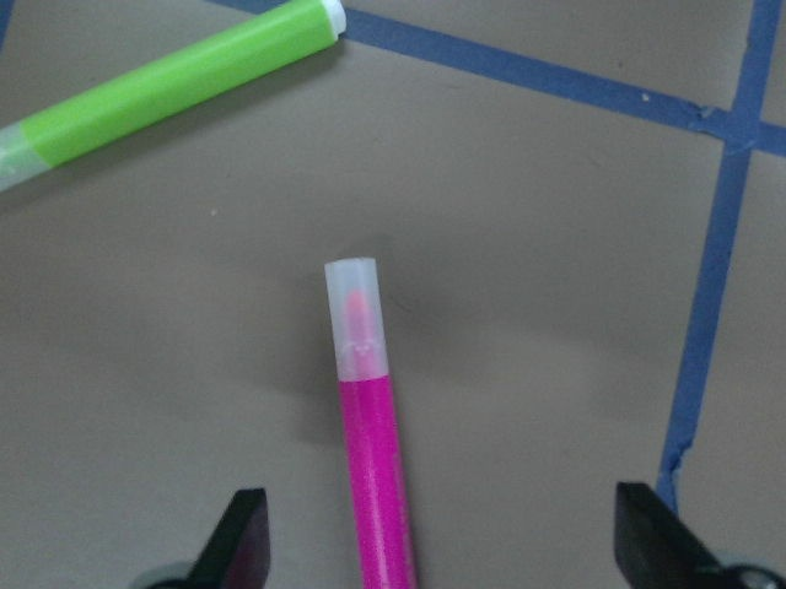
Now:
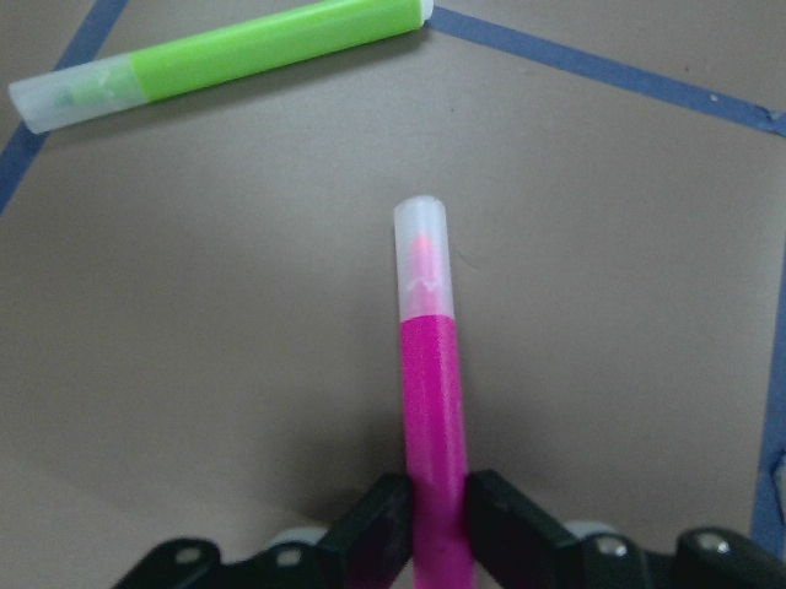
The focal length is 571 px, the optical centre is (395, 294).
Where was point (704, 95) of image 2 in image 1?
[635, 94]
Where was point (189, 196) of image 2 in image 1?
[117, 267]
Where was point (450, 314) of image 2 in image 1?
[385, 373]
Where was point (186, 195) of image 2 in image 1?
[113, 266]
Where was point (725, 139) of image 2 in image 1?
[654, 145]
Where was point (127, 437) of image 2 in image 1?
[104, 509]
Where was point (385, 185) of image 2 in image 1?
[314, 233]
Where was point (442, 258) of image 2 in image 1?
[376, 315]
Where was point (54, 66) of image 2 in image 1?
out of view
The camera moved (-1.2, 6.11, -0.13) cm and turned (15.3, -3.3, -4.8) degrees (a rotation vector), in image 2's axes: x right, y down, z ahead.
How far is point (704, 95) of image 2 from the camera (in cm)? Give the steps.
Match in image 1: (635, 94)
Lens distortion: small
Corrected for the turn = (635, 94) rotated by (-15.3, 3.3, 4.8) degrees = (671, 272)
Shift in y = 272 - 95 = 177 px
Pixels from centre = 272 - 294 = -22 px
Depth = (focal length · move down - pixels from centre · move ahead) / shift = (571 · 6.11 - (-22) · (-0.13)) / 177 = (3488.81 - 2.86) / 177 = 3485.95 / 177 = 19.7 cm
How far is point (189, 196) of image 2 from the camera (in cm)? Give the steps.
Match in image 1: (117, 267)
Lens distortion: small
Corrected for the turn = (117, 267) rotated by (-15.3, 3.3, 4.8) degrees = (149, 398)
Shift in y = 398 - 196 = 202 px
Pixels from centre = 398 - 294 = 104 px
Depth = (focal length · move down - pixels from centre · move ahead) / shift = (571 · 6.11 - 104 · (-0.13)) / 202 = (3488.81 - (-13.52)) / 202 = 3502.33 / 202 = 17.3 cm
